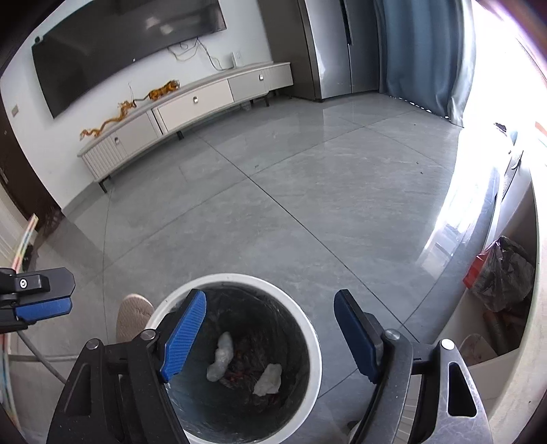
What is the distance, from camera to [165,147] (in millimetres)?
1415

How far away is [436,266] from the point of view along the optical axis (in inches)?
18.67

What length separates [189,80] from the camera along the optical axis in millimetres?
1281

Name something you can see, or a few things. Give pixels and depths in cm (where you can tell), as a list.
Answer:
- grey tiled floor [308, 191]: 75.6 cm
- dark screen [127, 51]

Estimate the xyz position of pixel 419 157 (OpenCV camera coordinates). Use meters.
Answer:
(0.744, -0.400, 0.798)

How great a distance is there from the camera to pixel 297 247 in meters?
0.612

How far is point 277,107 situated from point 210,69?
695 mm

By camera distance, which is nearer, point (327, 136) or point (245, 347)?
point (245, 347)

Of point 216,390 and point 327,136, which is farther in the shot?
point 327,136

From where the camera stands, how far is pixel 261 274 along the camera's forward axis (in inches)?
22.84

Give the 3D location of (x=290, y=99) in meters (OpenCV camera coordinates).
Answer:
(0.180, -1.247, 1.595)

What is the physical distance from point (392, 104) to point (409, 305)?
173.3 cm

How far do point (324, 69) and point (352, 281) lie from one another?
62.85 inches

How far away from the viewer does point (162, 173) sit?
3.678 feet

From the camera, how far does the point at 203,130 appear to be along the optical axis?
4.741ft

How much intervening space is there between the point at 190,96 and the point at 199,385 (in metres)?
1.602

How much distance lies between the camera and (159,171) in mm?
1155

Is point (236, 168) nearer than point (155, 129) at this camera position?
Yes
